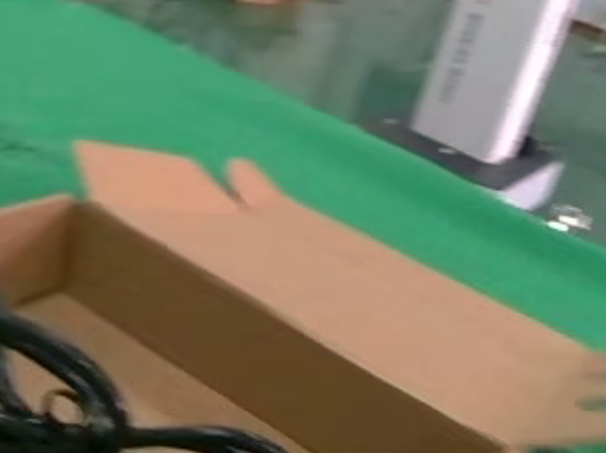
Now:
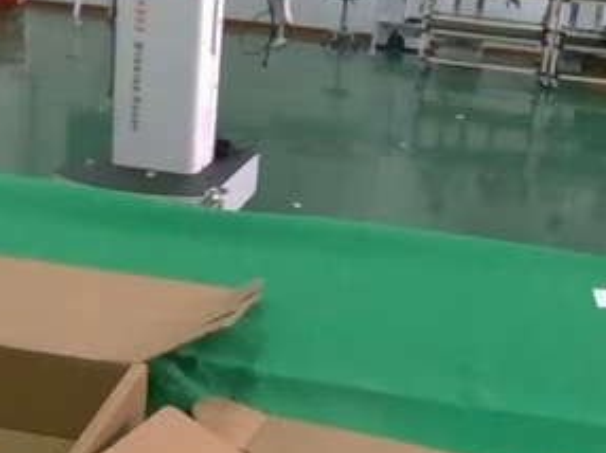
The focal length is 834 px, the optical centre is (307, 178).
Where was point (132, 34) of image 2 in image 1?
[469, 5]
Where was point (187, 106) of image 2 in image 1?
[503, 94]
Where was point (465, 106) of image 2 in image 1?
out of view
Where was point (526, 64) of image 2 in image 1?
out of view
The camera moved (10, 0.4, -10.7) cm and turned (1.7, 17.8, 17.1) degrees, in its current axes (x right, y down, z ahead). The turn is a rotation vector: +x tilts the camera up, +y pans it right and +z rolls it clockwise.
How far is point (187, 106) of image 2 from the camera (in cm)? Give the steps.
In image 1: (503, 94)
Lens distortion: small
Without the rotation = (503, 94) rotated by (-1.7, -17.8, -17.1) degrees = (215, 106)
Parallax in x = 215 − 187 = 28 px
Pixels from centre = 215 − 307 = -92 px
Depth = (focal length × move right − pixels from centre × move ahead) ÷ parallax = (834 × 10 − (-92) × (-10.7)) ÷ 28 = (8340 − 984.4) ÷ 28 = 7355.6 ÷ 28 = 262.7 cm
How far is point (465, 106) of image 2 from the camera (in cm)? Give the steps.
In image 1: out of view, so can't triangulate
Depth by eye ≈ 508.9 cm
